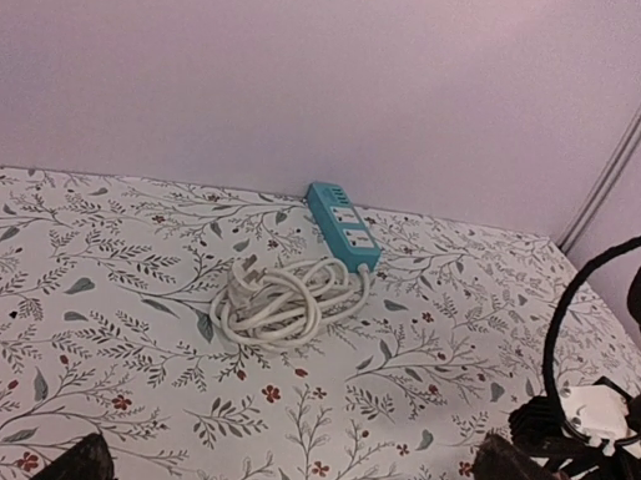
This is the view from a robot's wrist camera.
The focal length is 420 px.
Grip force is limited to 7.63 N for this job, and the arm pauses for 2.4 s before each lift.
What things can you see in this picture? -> I can see a teal power strip, its coiled white cord, a floral-patterned surface, a pale wall, and some black and white equipment with a black cable.
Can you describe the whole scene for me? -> A teal power strip with a coiled white cord lies on a surface covered in a white floral print with grey leaves and small red flowers. A plain pale, pinkish wall stands behind it. At the lower right, part of some black and white equipment with a curved black cable comes into view.
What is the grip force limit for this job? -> The grip force limit is 7.63 N.
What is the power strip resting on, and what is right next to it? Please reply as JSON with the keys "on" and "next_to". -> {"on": "floral-patterned surface", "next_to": "coiled white cord"}
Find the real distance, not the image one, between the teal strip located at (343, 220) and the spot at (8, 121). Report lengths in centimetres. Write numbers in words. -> forty-six centimetres
